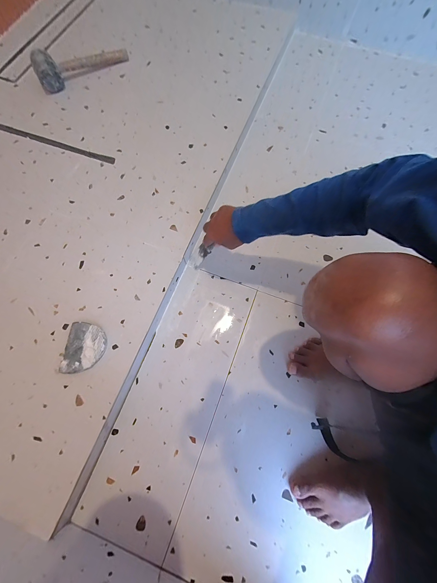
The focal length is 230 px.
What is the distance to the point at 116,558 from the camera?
1.429ft

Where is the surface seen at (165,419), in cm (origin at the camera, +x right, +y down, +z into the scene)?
(-12.2, 29.4, 52.2)

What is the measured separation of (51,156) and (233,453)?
970mm

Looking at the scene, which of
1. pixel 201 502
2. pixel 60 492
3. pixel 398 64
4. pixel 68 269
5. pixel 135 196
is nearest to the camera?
pixel 60 492

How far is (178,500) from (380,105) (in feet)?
4.51

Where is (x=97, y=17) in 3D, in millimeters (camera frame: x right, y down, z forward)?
(-514, -1158, 962)

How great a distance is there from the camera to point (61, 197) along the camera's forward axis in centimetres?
64.8

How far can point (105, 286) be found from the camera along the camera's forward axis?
0.56m

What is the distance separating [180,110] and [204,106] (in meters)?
0.08

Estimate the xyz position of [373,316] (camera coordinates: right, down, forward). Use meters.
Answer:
(0.128, 0.021, 0.188)

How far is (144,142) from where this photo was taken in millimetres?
709

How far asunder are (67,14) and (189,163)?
1.00 metres

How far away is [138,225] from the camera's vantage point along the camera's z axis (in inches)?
24.03

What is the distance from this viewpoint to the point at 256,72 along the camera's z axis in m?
0.83

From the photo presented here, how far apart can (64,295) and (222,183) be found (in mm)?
528

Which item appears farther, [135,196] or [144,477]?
[135,196]

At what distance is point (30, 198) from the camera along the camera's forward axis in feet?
2.12

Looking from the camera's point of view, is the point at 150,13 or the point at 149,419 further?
the point at 150,13

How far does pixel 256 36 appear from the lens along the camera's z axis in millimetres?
910

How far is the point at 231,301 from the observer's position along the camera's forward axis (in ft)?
1.98

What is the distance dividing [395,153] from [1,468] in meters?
1.38

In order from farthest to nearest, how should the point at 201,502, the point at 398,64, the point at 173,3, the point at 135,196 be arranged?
1. the point at 173,3
2. the point at 398,64
3. the point at 135,196
4. the point at 201,502

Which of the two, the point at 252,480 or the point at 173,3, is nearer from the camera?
the point at 252,480
